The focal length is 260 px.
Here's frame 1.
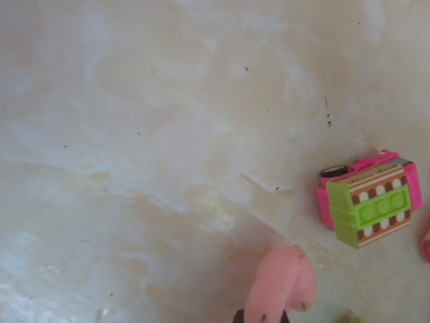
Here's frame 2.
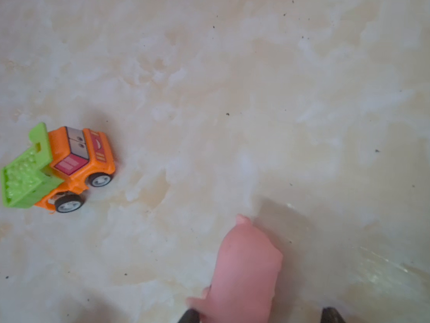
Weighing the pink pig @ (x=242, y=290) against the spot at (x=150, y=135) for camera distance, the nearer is the pink pig @ (x=242, y=290).
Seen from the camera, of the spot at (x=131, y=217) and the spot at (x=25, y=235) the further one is the spot at (x=25, y=235).
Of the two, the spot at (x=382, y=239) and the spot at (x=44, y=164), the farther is the spot at (x=44, y=164).
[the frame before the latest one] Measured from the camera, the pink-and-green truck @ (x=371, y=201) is 9.2 cm away.
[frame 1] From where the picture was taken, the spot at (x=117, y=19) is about 11.6 cm away.
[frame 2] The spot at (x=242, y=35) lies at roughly 15.3 cm from the camera.
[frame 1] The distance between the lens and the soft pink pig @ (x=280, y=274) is 8.8 cm.
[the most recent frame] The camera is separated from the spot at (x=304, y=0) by 14.2 cm.
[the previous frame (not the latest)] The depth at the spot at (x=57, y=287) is 10.9 cm.
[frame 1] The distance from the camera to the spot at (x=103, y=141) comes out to 11.3 cm.
